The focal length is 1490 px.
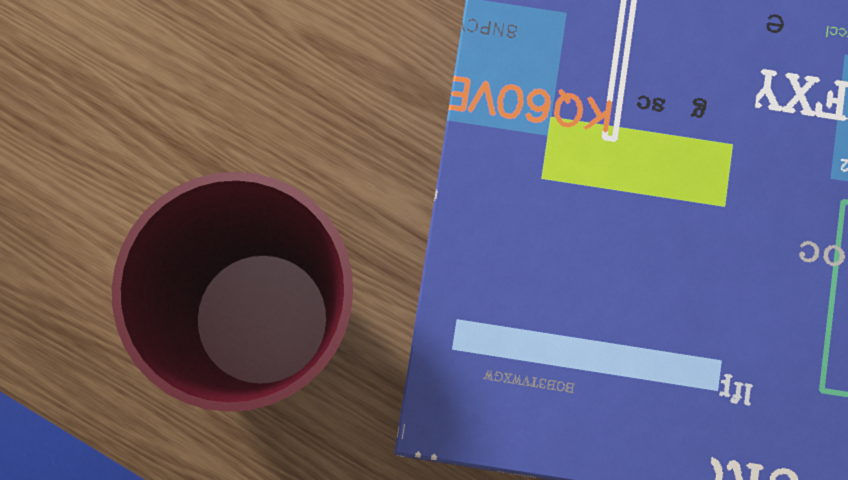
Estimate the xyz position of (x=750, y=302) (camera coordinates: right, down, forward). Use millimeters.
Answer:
(117, 22, 533)

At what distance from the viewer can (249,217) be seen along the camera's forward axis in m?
0.54

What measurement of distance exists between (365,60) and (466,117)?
0.251ft

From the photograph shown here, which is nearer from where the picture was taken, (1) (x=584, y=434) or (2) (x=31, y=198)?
(1) (x=584, y=434)

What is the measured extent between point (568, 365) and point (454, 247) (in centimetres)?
5.9

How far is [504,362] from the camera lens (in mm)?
530

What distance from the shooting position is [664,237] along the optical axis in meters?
0.54

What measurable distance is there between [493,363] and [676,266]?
0.245 ft

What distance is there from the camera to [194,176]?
0.60 m

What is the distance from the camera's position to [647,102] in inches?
21.46

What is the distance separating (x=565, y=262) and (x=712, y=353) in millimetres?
61

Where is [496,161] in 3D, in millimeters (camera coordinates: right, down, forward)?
(26, -29, 542)

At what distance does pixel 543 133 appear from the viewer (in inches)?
21.38

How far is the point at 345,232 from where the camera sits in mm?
592

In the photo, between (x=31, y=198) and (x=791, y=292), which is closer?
(x=791, y=292)

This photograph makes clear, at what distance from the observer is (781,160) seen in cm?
54.1
